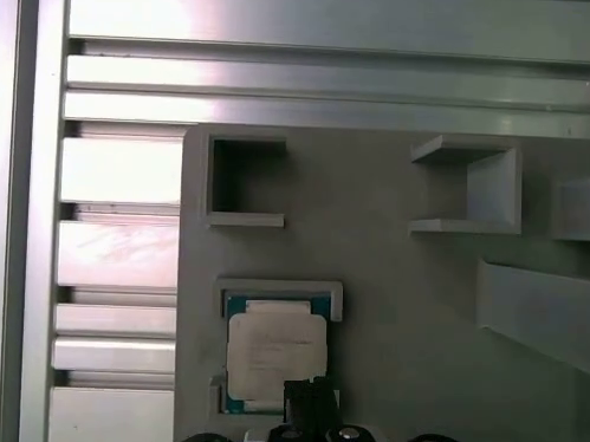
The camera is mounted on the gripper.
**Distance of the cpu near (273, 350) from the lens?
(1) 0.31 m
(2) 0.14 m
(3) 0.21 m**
(3)

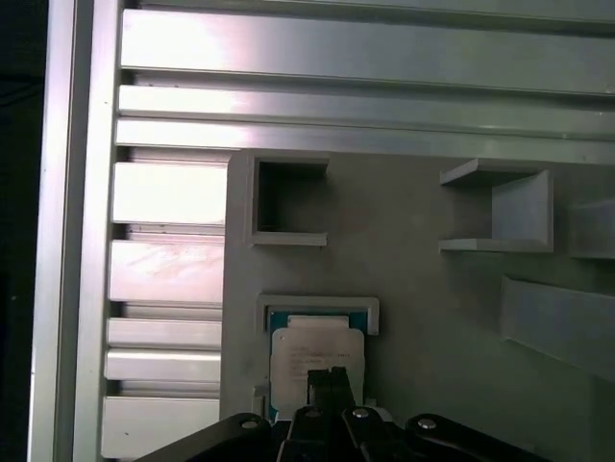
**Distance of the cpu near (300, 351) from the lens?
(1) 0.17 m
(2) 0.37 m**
(1)

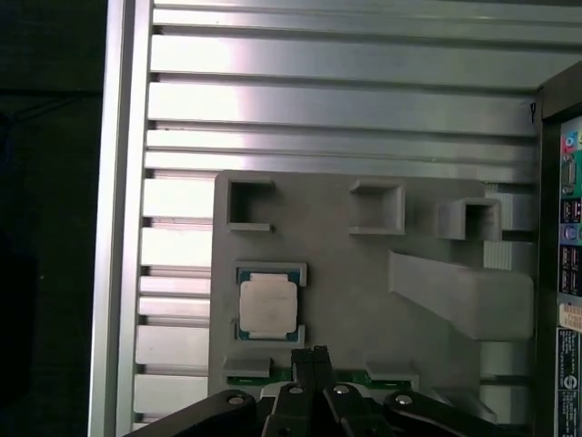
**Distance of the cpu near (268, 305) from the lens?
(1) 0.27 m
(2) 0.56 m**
(1)

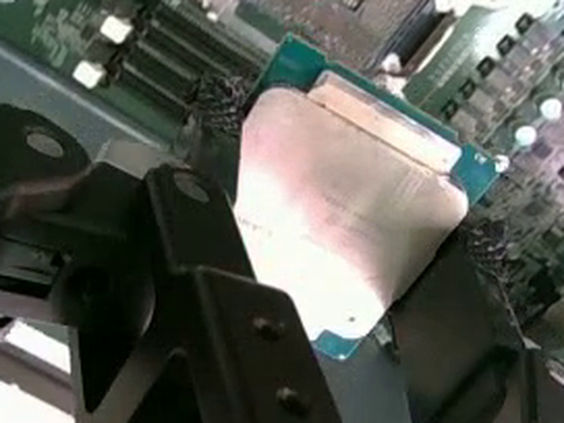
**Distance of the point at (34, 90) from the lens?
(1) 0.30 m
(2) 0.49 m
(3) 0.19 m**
(1)

